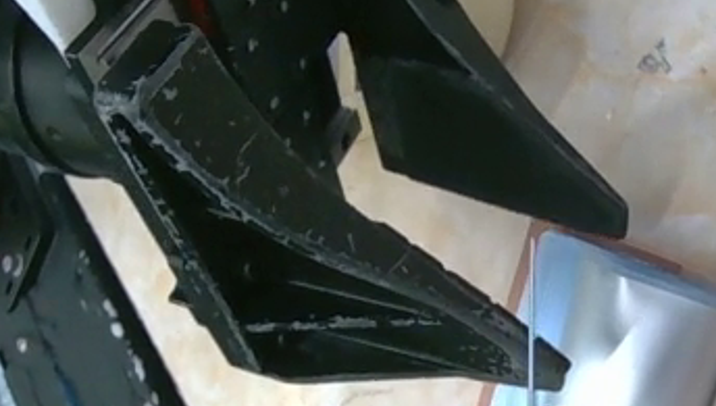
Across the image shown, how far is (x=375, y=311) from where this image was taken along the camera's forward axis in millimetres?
223

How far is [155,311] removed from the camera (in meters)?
0.495

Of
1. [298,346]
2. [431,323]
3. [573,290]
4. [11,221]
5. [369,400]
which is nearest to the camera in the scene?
[431,323]

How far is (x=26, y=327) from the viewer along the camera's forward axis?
60.1 centimetres

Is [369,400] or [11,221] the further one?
[11,221]

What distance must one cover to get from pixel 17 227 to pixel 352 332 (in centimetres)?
43.1

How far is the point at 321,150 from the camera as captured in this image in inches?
9.98

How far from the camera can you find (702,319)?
0.784ft

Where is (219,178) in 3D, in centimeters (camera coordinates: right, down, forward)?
(-2.5, -0.4, 18.4)

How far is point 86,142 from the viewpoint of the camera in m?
0.232

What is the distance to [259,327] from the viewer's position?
22.9 centimetres

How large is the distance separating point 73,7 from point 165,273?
1.031 ft

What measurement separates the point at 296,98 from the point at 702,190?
119 millimetres

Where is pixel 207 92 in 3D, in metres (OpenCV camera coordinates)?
(-0.027, -0.020, 0.182)

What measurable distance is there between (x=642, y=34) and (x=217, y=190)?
16.0 cm

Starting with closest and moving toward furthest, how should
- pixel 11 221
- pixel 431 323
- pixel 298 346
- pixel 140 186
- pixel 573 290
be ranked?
pixel 140 186 < pixel 431 323 < pixel 298 346 < pixel 573 290 < pixel 11 221

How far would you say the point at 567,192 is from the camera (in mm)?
243

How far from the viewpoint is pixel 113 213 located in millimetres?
547

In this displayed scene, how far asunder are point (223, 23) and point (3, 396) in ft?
1.578

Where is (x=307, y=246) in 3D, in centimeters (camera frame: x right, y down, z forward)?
(-1.0, 1.0, 19.6)

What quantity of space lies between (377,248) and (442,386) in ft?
0.461

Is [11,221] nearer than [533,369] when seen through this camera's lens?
No

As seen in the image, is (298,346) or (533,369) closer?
(533,369)
